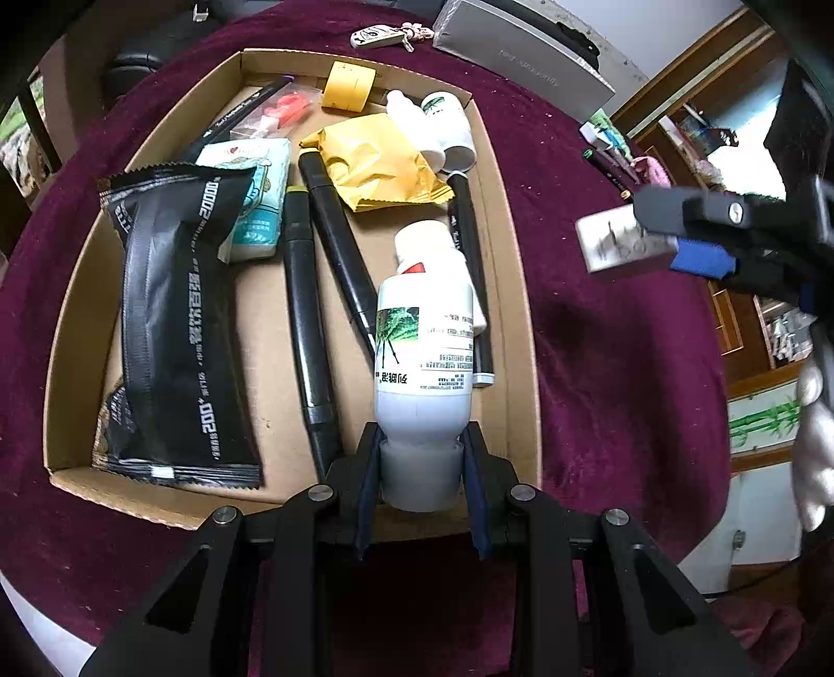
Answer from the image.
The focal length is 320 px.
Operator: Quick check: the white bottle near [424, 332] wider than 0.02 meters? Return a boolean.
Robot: True
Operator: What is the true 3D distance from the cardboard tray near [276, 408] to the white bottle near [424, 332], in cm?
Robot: About 7.3 centimeters apart.
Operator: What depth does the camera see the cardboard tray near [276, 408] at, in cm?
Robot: That's 12.3 centimeters.
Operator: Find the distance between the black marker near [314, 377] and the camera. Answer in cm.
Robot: Approximately 12.1 centimeters.
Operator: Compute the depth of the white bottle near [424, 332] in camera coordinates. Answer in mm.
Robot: Looks like 97 millimeters.
